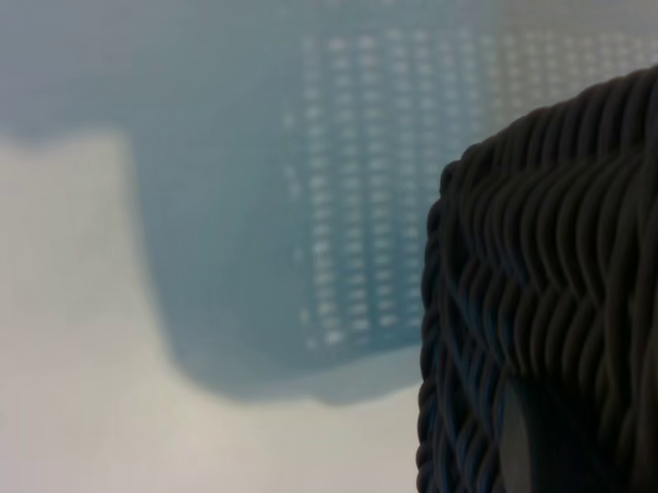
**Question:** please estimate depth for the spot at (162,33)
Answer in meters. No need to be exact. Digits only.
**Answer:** 0.20

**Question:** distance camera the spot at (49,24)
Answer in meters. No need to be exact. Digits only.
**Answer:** 0.19

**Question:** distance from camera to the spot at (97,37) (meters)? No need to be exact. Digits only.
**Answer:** 0.19

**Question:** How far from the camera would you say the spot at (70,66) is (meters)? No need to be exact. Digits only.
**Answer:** 0.19

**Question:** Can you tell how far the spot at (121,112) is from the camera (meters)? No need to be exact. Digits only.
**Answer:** 0.20

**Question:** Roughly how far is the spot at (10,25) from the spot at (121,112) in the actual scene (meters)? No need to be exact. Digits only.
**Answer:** 0.04

